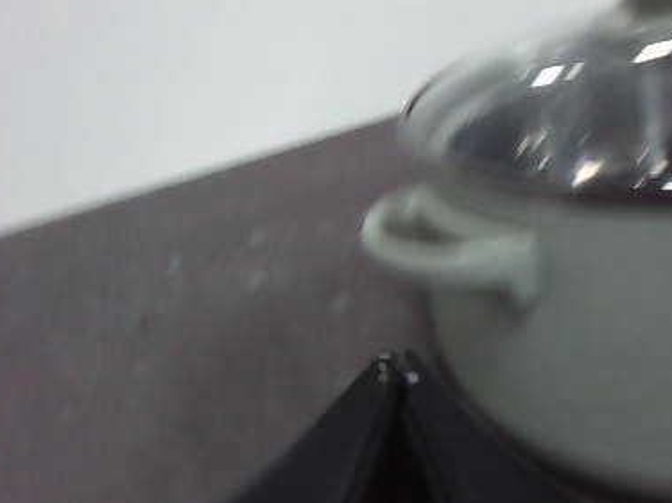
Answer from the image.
**Question:** How far off is the spot at 138,475 from whoever took this picture?
**Answer:** About 0.402 m.

**Question:** distance the spot at 529,58 and the steamer at 669,323
**Answer:** About 0.199 m.

**Question:** nearer the camera? the steamer at 669,323 or the spot at 447,321
**Answer:** The steamer at 669,323.

**Question:** How far does the camera sit from the spot at 318,319?
**Answer:** About 0.494 m.

**Question:** Guess how far the spot at 321,253 is from the lens.
**Answer:** About 0.577 m.

**Question:** At what distance from the camera does the spot at 529,58 appear?
**Answer:** About 0.402 m.

**Question:** How far does the spot at 70,188 lie from the point of view of this shot?
**Answer:** About 0.793 m.

**Question:** How far off is the spot at 414,52 from whoever took this picture?
**Answer:** About 0.829 m.

